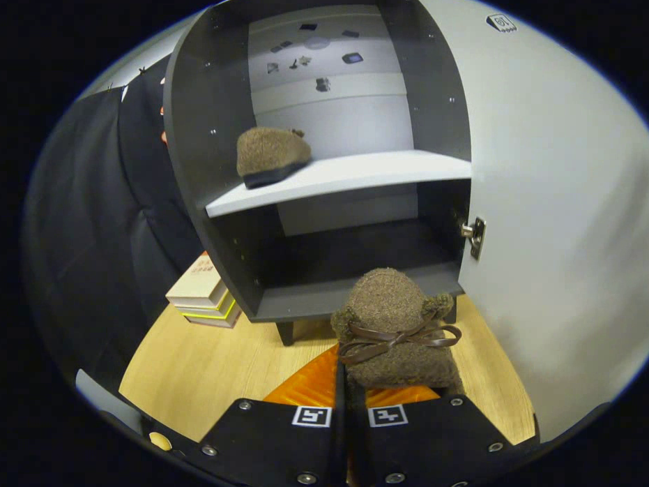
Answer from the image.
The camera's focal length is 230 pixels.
The camera is separated from the open shoe cabinet seen at (216, 167) by 28.4 cm.
From the lens, the spot at pixel (529, 226) is about 13.9 cm away.
Measured point to point, the open shoe cabinet seen at (216, 167) and the spot at pixel (278, 242) are 24.3 cm apart.
The estimated distance from the spot at pixel (199, 320) to the spot at pixel (394, 229) is 51.4 cm.
Looking through the camera, the spot at pixel (234, 355) is about 37.4 cm away.
The camera depth at the spot at pixel (286, 346) is 38.4 cm.
The estimated depth of the spot at pixel (278, 242) from the camera is 48.7 cm.
The distance from the camera to the spot at pixel (199, 320) is 45.6 cm.
